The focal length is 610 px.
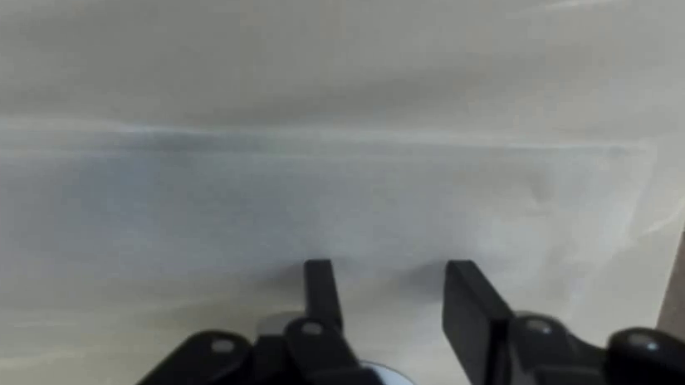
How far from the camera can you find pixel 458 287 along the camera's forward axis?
158 mm

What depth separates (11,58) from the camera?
129mm

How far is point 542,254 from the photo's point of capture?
0.601ft

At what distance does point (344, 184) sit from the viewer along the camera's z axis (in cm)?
16.0

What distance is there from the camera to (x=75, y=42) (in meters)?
0.129

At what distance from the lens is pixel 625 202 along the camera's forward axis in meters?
0.175

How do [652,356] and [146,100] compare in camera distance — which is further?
[146,100]

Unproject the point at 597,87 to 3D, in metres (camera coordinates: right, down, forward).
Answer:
(0.060, -0.025, 0.153)

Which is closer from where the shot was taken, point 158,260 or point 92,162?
point 92,162

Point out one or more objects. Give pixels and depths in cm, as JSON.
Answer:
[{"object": "serviette", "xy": [147, 211], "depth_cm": 15.6}]

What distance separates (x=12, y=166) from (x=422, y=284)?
117 millimetres

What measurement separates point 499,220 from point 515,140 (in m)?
0.025

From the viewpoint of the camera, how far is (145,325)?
0.180m

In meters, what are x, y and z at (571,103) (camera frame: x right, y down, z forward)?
(0.055, -0.021, 0.155)

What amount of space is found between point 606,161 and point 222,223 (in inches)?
4.01

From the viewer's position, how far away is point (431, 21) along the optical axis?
13.8 cm

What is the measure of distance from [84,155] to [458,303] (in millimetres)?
101

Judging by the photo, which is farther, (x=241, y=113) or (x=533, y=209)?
(x=533, y=209)
